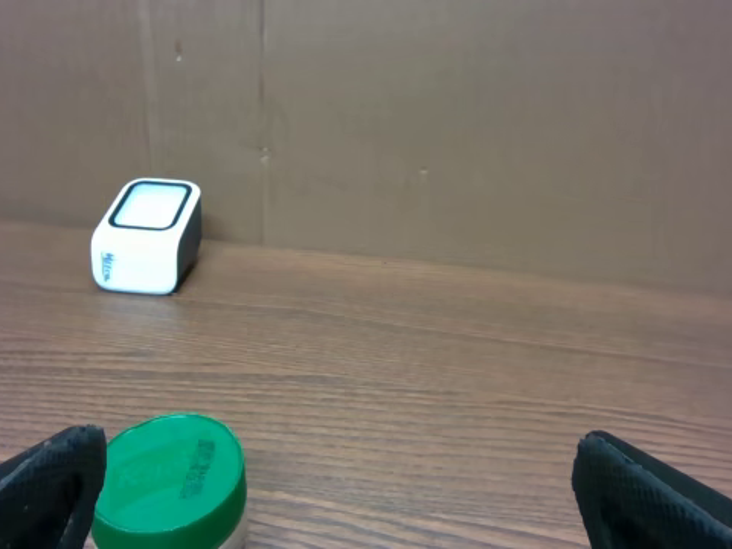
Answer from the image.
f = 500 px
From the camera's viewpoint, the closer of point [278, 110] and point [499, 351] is point [499, 351].
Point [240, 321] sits 47.3 centimeters from the camera.
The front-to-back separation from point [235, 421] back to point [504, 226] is 25.7 centimeters.
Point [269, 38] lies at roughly 54.1 centimeters from the camera.
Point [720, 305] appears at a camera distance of 59.3 centimeters.
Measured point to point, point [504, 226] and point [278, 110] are 30.3 centimeters apart.
